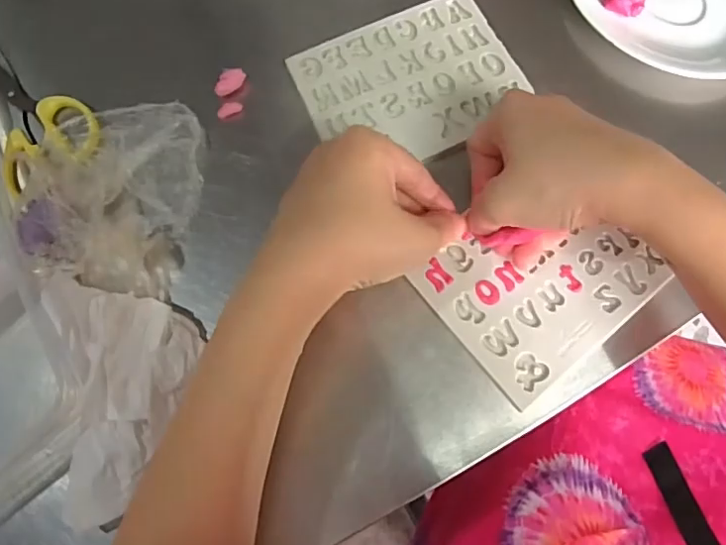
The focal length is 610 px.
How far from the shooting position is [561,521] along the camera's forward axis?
0.390 meters

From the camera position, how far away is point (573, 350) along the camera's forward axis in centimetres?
30.2

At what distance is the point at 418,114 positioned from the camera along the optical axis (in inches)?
13.66

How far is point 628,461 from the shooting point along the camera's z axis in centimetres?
45.4

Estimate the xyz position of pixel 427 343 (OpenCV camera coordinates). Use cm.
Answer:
(3.4, 3.7, 31.5)

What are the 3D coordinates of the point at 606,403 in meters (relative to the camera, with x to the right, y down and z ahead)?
(0.208, 0.111, 0.483)

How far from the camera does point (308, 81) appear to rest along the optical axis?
0.361m

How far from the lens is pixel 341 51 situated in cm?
36.4

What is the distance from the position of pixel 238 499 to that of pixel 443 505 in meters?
0.230

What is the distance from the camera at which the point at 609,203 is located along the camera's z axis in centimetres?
23.3

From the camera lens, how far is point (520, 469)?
16.70 inches

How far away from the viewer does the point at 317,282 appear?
25.9 centimetres

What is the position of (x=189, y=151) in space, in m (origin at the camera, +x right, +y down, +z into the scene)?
(-0.106, -0.074, 0.354)

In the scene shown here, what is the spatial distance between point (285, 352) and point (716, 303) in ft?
0.602
